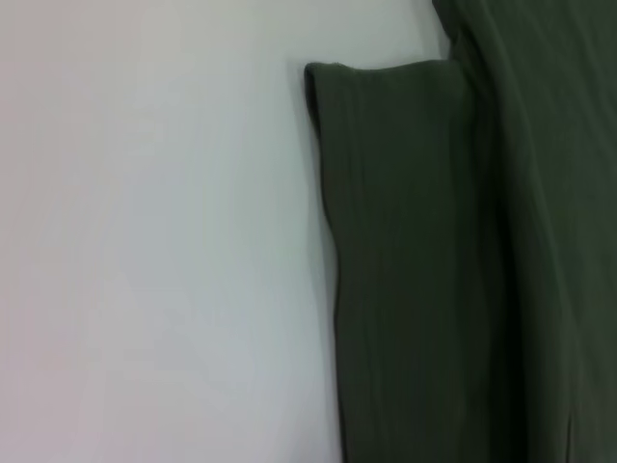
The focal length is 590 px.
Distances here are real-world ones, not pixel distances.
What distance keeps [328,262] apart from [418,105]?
0.285ft

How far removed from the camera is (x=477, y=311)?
0.23m

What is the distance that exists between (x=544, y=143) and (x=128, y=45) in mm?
199

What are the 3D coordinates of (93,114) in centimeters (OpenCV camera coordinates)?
(-6.4, -3.7, 18.2)

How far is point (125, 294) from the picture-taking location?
17.1cm

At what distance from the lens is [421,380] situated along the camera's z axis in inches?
8.33

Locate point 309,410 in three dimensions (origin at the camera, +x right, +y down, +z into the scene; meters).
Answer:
(0.003, 0.056, 0.189)

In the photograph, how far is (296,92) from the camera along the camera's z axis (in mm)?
225

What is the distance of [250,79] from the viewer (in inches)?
8.48

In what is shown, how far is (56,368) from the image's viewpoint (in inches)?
6.16

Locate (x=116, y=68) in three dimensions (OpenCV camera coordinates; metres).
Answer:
(-0.060, -0.053, 0.190)

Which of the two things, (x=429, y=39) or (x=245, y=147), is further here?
(x=429, y=39)

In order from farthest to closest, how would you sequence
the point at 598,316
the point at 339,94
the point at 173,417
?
the point at 598,316 → the point at 339,94 → the point at 173,417

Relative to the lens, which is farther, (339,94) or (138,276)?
(339,94)

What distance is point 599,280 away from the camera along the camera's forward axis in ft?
0.91

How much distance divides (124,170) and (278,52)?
3.17 inches

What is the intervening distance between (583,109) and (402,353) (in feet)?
0.63

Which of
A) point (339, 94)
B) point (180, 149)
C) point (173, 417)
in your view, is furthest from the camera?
point (339, 94)

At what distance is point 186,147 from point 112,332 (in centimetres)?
6.5

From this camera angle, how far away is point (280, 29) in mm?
230

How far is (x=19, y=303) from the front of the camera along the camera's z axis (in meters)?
0.16
